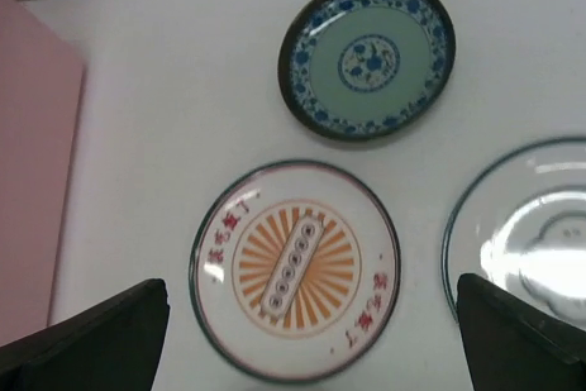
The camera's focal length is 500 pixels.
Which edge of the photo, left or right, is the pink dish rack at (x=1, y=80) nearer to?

left

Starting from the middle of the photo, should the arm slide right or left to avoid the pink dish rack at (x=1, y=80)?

right

